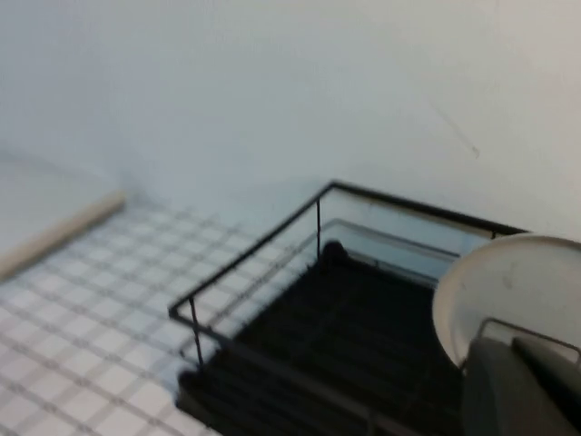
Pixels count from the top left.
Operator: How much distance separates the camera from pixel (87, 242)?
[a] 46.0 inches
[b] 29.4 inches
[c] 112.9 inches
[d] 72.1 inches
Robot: b
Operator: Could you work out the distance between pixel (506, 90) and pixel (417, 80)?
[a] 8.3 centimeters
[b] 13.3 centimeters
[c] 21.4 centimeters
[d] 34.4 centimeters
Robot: a
